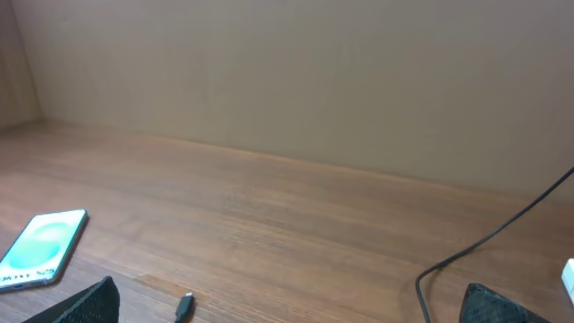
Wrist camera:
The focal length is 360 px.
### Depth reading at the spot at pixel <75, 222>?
The camera is 464 millimeters from the spot at pixel <75, 222>.

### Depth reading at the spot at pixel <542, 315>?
The camera is 327 millimeters from the spot at pixel <542, 315>.

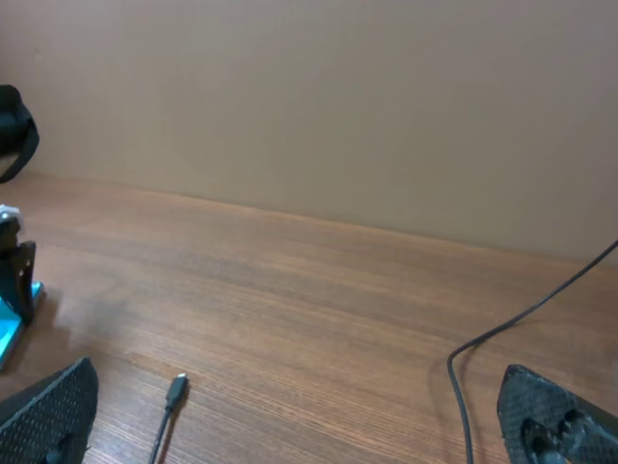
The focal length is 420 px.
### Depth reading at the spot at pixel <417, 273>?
The camera is 518 millimeters from the spot at pixel <417, 273>.

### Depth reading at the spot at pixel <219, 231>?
The camera is 631 millimeters from the spot at pixel <219, 231>.

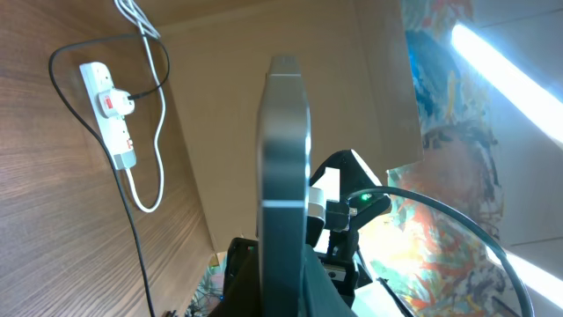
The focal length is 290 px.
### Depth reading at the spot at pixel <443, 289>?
The camera is 2474 millimeters from the spot at pixel <443, 289>.

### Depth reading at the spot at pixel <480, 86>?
The camera is 2274 millimeters from the spot at pixel <480, 86>.

